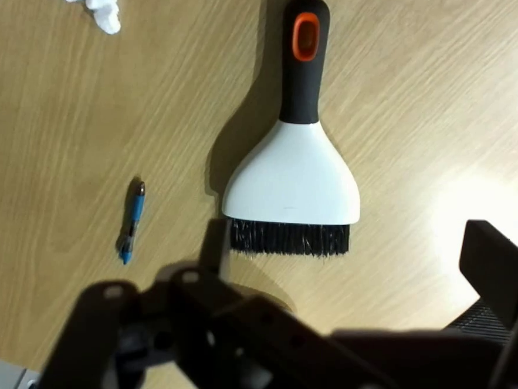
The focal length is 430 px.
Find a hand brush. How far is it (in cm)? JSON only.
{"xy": [292, 192], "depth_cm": 46.3}
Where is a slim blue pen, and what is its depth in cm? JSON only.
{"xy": [125, 254], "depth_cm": 54.2}
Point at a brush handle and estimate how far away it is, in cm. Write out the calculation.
Location: (308, 13)
Edges: (282, 59), (324, 61)
Size in pixels = √((324 − 282)² + (61 − 59)²) = 42 px
Actual size ≈ 3.4 cm
Depth = focal length × actual size / size in pixels = 430 × 3.4 / 42 = 34.8 cm
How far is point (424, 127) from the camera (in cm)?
41.7
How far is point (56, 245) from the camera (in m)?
0.551
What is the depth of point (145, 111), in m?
0.423
